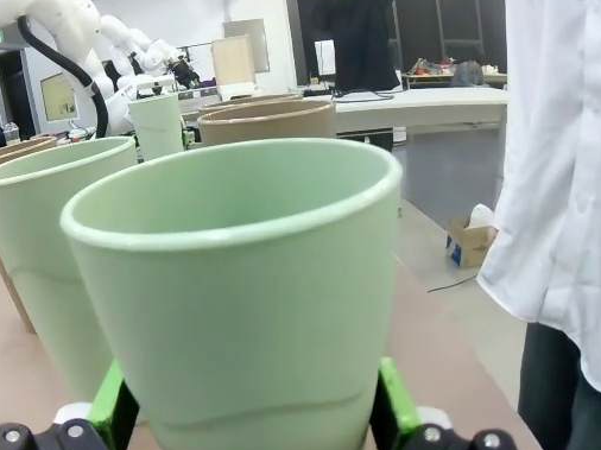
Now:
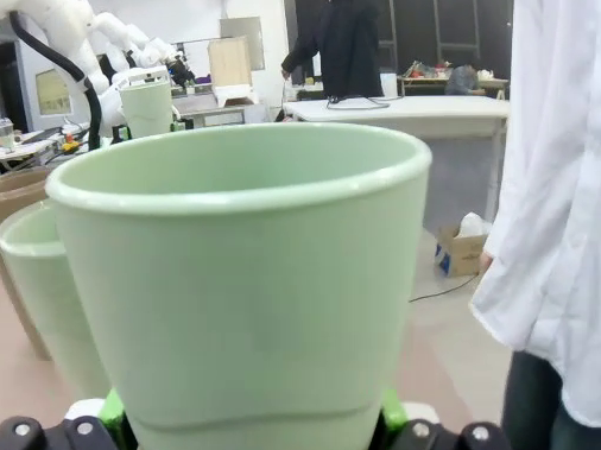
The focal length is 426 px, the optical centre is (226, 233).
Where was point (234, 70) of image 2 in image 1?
[238, 69]
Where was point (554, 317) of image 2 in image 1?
[565, 285]
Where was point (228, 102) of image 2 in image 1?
[233, 98]
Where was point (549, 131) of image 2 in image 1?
[547, 91]
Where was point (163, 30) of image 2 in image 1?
[166, 33]
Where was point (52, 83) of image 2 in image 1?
[58, 88]
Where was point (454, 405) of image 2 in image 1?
[462, 364]
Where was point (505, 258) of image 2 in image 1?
[510, 226]
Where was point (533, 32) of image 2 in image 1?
out of view
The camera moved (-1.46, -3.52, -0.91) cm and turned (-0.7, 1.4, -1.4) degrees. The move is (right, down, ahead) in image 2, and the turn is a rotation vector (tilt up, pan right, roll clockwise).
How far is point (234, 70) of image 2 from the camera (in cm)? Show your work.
Match in image 1: (238, 69)
Lens distortion: too large to triangulate
Depth by eye ≈ 216.0 cm
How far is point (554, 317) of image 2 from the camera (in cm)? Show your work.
Match in image 1: (565, 285)
Lens distortion: too large to triangulate
Depth by eye ≈ 37.5 cm
